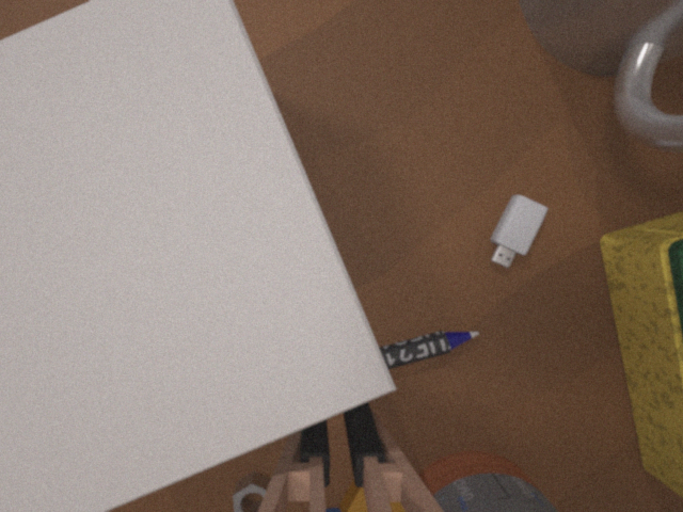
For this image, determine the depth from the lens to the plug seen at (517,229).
about 16.3 centimetres

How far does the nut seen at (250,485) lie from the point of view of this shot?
about 16.3 centimetres

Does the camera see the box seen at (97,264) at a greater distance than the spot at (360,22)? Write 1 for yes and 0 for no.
0

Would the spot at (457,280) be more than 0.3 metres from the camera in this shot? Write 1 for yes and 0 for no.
0

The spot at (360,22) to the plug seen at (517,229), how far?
about 9.9 centimetres

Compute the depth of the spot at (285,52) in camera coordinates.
about 15.1 centimetres

